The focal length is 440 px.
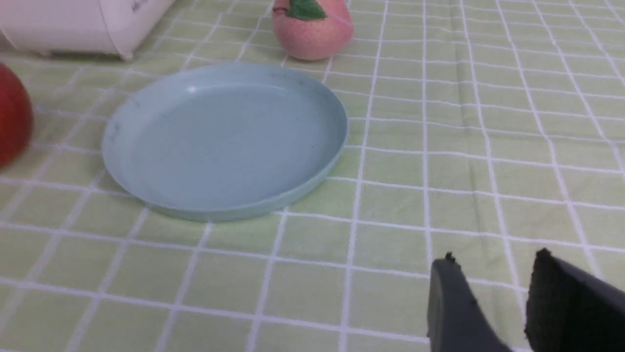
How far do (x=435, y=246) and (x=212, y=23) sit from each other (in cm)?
39.4

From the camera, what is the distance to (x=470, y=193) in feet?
1.016

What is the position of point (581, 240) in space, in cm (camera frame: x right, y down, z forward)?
(16.1, 3.5, 27.5)

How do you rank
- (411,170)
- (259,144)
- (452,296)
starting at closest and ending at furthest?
(452,296) → (411,170) → (259,144)

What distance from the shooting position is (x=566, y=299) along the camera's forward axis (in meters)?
0.090

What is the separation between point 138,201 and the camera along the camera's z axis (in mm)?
315

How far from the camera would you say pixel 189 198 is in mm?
311

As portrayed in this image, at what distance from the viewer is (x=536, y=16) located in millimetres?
540

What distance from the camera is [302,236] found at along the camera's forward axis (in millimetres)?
286

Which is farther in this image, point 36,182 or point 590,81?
point 590,81

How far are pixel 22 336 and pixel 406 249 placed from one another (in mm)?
225

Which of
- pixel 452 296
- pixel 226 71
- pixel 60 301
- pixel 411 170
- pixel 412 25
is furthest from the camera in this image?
pixel 412 25

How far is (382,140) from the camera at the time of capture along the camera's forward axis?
35.8cm

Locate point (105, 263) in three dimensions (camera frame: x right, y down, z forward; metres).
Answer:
(-0.135, 0.049, 0.277)

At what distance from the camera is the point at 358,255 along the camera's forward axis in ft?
0.895

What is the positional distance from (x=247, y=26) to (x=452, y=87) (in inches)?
9.97

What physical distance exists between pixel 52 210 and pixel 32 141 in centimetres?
9.3

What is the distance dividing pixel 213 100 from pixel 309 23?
11.4 cm

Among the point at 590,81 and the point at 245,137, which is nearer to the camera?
the point at 245,137

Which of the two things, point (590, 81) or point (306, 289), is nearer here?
point (306, 289)

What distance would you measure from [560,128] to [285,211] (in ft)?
0.777

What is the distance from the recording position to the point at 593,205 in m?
0.297

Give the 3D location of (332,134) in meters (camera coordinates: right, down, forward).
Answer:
(0.009, -0.040, 0.351)
